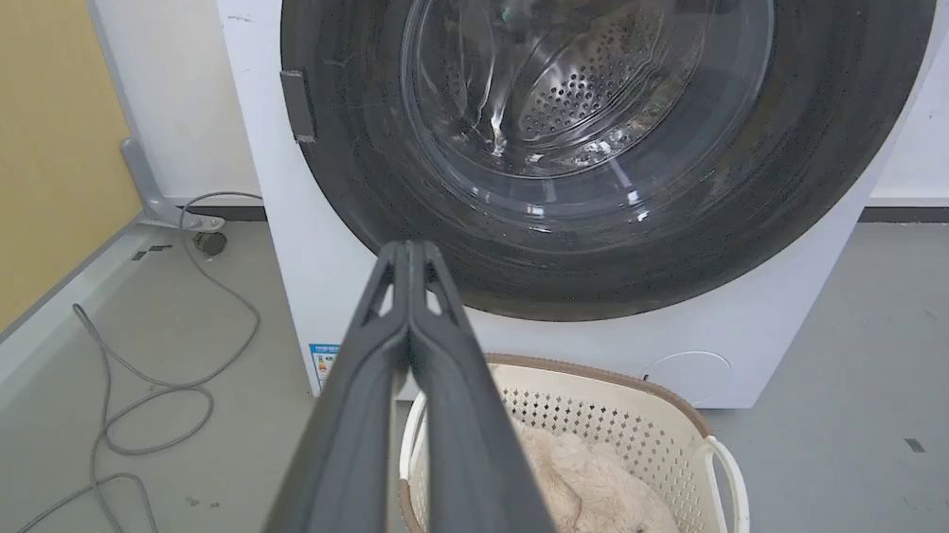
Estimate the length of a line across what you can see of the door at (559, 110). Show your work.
Real span ≈ 48.0 cm
Edges: (288, 110), (901, 110)
Span in the image = 901 - 288 = 613 px
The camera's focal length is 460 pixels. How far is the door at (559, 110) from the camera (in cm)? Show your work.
Depth = focal length * real span / span in the image = 460 * 48.0 / 613 = 36.0 cm
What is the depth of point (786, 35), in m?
0.34
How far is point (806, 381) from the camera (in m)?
0.67
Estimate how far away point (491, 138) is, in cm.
47.6
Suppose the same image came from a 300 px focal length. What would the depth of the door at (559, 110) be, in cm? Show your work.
Depth = focal length * real span / span in the image = 300 * 48.0 / 613 = 23.5 cm
